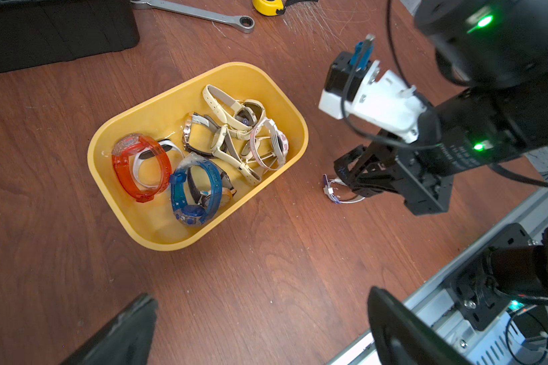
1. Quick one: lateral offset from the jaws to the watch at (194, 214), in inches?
3 in left
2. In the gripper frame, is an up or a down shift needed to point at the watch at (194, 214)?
down
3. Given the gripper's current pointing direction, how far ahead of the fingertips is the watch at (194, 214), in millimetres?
153 mm
